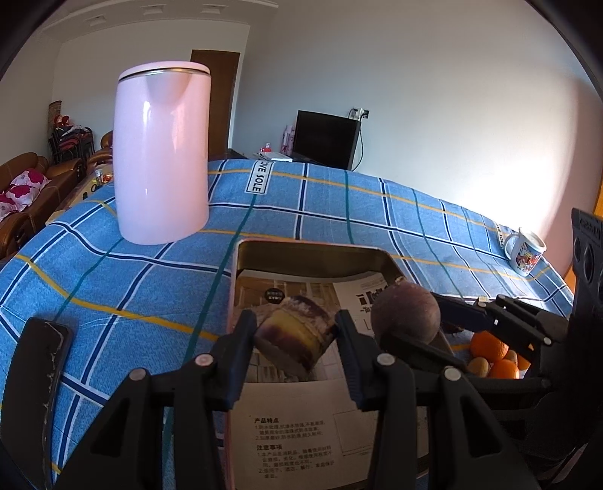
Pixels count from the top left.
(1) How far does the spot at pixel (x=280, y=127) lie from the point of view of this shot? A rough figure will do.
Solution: Looks like 2.5 m.
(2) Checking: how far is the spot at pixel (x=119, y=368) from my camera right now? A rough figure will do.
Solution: The camera is 0.1 m from the spot at pixel (x=119, y=368).
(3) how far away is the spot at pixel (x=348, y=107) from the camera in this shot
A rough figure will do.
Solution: Estimated at 1.6 m.
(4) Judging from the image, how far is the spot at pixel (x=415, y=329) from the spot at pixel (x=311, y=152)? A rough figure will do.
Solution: Approximately 2.0 m.
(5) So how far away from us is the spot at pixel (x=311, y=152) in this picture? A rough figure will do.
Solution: Depth: 1.8 m.
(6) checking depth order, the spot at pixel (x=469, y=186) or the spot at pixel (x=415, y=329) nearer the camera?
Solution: It's the spot at pixel (x=415, y=329).
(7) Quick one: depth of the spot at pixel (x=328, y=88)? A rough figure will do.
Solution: Close to 1.7 m.
